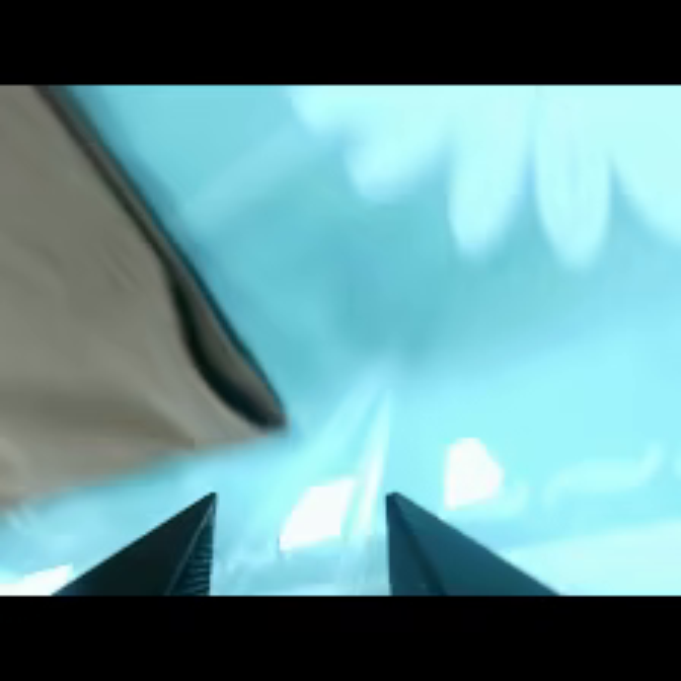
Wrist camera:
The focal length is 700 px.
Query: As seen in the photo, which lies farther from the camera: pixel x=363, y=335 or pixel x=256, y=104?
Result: I think pixel x=363, y=335.
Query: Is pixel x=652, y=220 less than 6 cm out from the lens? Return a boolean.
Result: False
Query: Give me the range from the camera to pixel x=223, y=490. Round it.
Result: Around 27 cm.
